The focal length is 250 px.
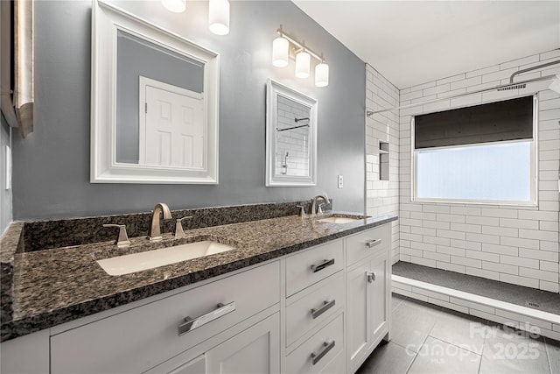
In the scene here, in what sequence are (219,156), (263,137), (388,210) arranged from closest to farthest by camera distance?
(219,156)
(263,137)
(388,210)

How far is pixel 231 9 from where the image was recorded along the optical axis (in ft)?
4.87

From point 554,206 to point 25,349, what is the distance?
373 cm

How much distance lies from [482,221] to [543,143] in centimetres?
96

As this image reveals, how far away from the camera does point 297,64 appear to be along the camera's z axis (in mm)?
1812

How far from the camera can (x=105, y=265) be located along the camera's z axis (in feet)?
2.82

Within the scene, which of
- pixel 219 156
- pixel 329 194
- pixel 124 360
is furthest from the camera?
pixel 329 194

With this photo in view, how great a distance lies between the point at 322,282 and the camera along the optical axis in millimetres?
1145

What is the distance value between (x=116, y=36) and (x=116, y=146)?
46 cm

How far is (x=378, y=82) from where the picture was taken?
9.97 feet

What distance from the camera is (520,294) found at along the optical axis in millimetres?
2420

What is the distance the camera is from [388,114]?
327 centimetres

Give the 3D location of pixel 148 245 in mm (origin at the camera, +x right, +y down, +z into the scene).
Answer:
(-505, 225, 979)

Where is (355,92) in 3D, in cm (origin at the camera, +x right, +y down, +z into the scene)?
(78, -97, 263)

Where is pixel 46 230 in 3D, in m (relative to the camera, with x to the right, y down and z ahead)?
(-0.80, 0.15, 0.87)

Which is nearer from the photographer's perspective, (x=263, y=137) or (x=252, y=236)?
(x=252, y=236)

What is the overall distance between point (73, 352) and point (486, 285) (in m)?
3.42

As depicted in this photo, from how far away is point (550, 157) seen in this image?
2.51m

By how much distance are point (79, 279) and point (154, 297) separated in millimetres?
184

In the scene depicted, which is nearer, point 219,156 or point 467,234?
point 219,156

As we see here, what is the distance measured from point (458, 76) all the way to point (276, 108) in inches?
103

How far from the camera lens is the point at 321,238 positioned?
1.11m

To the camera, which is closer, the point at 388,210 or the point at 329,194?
the point at 329,194
